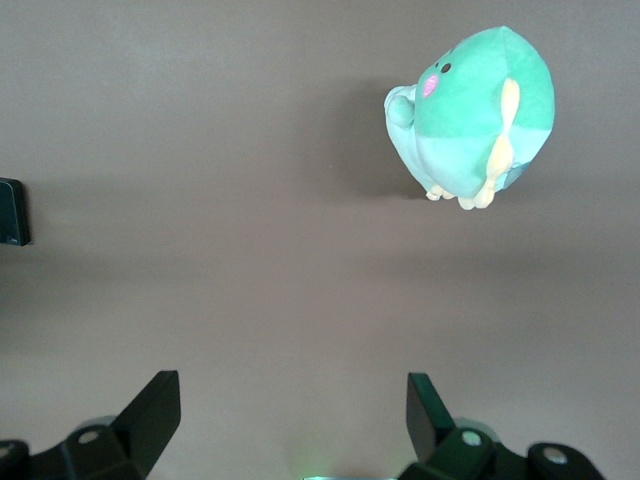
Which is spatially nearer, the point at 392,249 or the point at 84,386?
the point at 392,249

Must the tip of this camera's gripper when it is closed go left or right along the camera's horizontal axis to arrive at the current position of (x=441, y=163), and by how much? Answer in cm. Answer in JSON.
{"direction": "right", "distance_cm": 10.5}

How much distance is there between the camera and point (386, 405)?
0.578 metres

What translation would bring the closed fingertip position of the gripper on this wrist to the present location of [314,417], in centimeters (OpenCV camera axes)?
(-0.1, 20.9, 42.5)

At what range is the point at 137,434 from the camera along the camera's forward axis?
4.58 inches

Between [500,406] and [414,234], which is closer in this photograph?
[414,234]

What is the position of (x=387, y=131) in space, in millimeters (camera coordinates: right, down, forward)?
(75, -127, 447)

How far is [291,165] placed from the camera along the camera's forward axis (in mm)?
463

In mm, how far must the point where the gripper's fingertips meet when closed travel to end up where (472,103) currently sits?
226

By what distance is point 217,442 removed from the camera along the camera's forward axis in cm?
61.2

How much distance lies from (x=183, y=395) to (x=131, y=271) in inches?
8.23

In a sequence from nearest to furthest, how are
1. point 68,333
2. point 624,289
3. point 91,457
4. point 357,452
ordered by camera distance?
point 91,457
point 624,289
point 68,333
point 357,452

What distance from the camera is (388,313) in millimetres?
526

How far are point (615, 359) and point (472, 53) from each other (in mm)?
504

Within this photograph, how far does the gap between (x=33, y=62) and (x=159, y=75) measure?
142mm

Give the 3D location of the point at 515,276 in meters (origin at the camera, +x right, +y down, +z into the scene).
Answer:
(0.252, 0.046, 0.503)

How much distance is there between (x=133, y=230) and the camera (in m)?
0.496

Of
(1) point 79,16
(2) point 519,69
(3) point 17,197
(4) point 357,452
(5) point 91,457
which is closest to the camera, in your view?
(5) point 91,457

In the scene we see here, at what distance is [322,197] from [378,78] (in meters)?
0.149

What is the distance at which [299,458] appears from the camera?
0.619 m

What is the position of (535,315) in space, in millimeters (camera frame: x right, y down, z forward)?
(289, 100, 521)

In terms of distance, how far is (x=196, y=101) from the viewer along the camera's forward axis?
44.1cm

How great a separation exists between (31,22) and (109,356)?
0.431 m

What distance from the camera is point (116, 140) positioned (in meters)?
0.459

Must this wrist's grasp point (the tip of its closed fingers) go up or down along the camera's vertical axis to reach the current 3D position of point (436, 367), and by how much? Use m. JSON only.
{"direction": "down", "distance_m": 0.121}

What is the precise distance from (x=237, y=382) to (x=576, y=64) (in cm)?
59.0

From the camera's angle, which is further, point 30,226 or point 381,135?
point 30,226
